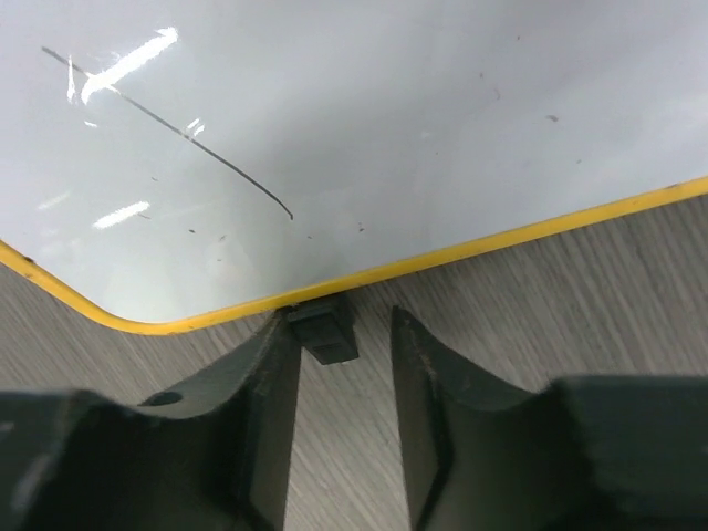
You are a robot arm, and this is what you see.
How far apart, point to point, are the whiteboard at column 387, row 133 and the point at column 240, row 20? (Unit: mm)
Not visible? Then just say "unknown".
55
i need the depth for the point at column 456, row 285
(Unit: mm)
149
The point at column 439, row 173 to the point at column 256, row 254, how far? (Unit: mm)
66
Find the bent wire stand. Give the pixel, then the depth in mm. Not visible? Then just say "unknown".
unknown
